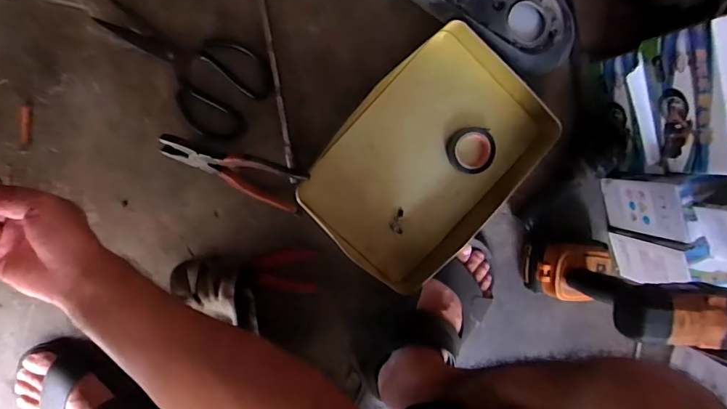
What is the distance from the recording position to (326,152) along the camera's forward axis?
2.047 ft

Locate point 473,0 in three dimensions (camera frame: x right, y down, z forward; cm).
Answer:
(14.0, -26.1, 60.3)

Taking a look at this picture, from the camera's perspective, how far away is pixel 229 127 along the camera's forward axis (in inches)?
23.80

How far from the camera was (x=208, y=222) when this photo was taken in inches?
24.22

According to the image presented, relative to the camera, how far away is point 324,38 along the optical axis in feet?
2.003

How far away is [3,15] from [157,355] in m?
0.487

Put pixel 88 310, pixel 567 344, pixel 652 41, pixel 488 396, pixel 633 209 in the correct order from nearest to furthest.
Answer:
pixel 488 396 → pixel 88 310 → pixel 652 41 → pixel 633 209 → pixel 567 344

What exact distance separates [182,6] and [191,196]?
240mm

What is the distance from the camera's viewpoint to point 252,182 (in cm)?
61.6

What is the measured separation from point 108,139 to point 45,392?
33.3 cm

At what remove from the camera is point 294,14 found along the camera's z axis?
605 millimetres

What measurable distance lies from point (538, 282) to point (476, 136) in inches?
8.60

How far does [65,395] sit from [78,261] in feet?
1.033

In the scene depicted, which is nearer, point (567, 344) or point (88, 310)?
point (88, 310)

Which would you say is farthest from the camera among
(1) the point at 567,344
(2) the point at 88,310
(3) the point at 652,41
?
(1) the point at 567,344

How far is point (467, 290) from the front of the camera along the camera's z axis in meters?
0.634

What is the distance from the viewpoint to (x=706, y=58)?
0.486 meters

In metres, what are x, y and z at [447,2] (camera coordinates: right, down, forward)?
(0.105, -0.253, 0.589)

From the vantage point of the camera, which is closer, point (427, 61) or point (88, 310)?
point (88, 310)

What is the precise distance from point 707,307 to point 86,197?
2.340ft

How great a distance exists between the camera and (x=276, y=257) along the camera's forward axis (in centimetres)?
62.7

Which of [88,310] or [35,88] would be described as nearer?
[88,310]

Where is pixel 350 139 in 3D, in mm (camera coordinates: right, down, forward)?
(-18, -86, 622)
